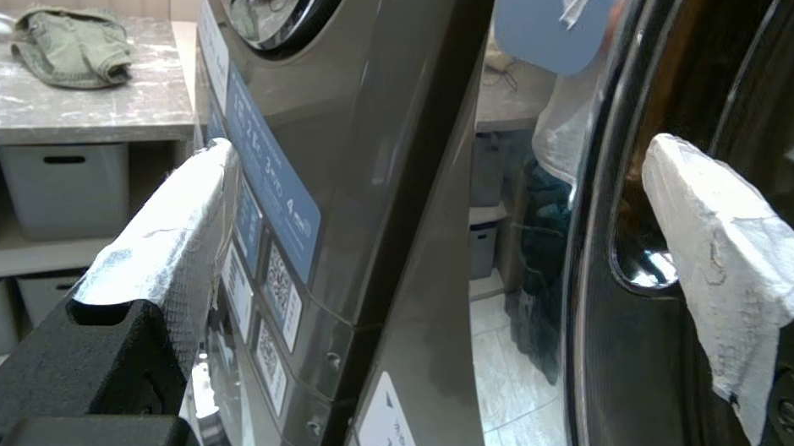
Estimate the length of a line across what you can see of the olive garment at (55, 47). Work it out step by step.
Actual size ≈ 25.5 cm
Endpoints: (12, 42), (131, 56)
Size in the image = √((131 − 12)² + (56 − 42)²) = 120 px
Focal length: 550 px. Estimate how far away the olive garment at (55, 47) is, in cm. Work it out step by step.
Distance = focal length × actual size ÷ size in the image = 550 × 25.5 ÷ 120 = 116.9 cm
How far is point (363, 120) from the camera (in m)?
0.397
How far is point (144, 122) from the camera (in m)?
1.122
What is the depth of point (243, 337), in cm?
76.1
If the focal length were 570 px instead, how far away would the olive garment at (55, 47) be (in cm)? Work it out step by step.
Distance = focal length × actual size ÷ size in the image = 570 × 25.5 ÷ 120 = 121.1 cm
